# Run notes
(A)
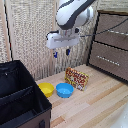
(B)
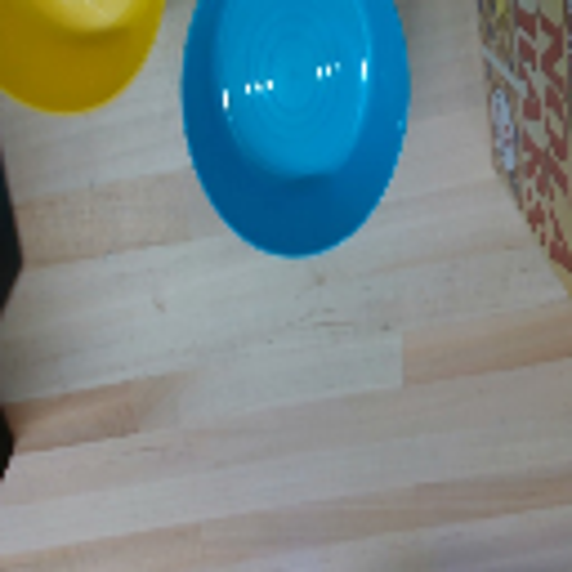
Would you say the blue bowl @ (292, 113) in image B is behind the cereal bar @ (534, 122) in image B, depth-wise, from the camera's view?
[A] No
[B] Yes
B
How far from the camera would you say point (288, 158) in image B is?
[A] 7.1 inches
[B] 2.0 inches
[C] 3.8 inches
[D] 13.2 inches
D
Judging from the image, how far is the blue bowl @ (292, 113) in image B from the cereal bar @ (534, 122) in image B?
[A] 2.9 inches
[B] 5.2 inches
B
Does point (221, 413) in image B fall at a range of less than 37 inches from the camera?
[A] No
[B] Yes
B
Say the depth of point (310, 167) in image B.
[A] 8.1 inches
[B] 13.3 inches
B
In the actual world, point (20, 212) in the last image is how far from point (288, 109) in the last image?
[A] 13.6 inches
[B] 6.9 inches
B
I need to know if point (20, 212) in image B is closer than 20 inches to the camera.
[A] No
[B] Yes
B
